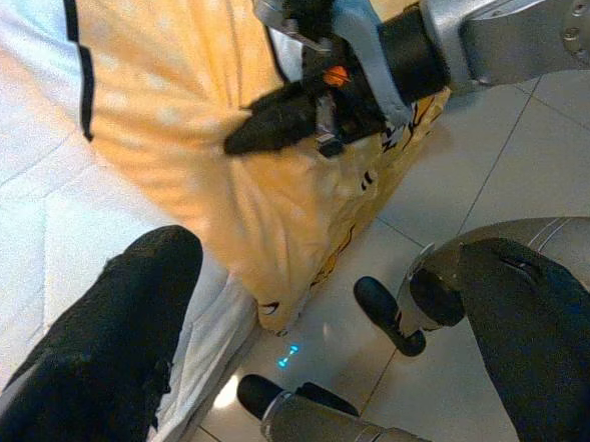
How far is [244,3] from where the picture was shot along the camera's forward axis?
0.293 m

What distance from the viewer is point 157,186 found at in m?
0.258

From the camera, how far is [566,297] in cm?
7.2

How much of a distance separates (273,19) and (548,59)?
125mm

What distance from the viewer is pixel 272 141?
25.7 cm

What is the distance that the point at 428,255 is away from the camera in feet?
1.656

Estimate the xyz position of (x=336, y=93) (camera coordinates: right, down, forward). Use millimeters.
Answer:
(22, -68, 217)

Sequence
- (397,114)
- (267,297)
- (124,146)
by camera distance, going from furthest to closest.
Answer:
1. (267,297)
2. (124,146)
3. (397,114)

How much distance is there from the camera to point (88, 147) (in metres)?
0.259

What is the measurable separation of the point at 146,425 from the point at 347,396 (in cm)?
75.8

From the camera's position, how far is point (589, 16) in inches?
6.54

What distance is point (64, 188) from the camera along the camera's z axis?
0.818 feet

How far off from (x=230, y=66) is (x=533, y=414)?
0.884 ft

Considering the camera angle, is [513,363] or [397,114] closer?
[513,363]

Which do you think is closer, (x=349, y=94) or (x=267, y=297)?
(x=349, y=94)

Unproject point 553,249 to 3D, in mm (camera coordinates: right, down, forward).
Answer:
(213, 24, 334)

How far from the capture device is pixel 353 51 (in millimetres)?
198

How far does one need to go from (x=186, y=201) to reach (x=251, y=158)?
0.183ft

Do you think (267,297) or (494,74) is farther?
(267,297)

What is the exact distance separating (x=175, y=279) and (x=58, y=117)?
230 mm

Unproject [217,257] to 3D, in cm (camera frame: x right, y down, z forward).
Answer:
(-5.3, 2.5, 28.2)

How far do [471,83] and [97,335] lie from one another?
8.11 inches

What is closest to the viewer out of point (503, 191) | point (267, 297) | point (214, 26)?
point (214, 26)
